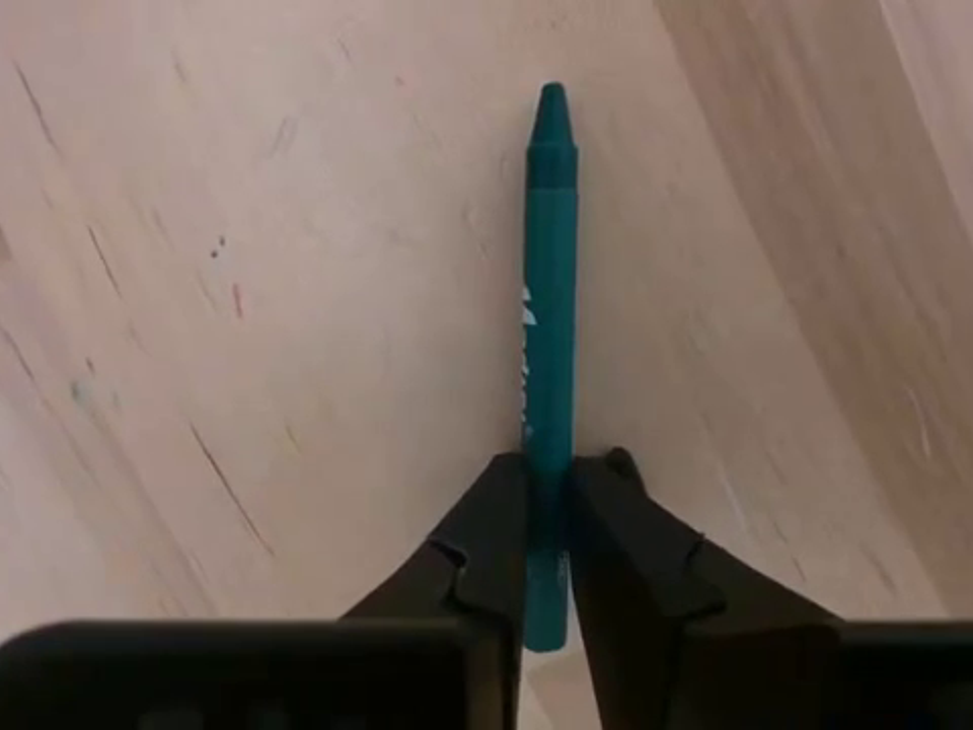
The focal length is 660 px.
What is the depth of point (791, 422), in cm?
9.9
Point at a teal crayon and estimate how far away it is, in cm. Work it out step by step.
Location: (544, 347)
Edges: (550, 84), (550, 649)
Apparent size = 649 − 84 = 565 px
True size ≈ 8.6 cm
Distance = focal length × true size ÷ apparent size = 660 × 8.6 ÷ 565 = 10.0 cm
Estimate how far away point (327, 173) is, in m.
0.10
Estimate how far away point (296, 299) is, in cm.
10.3
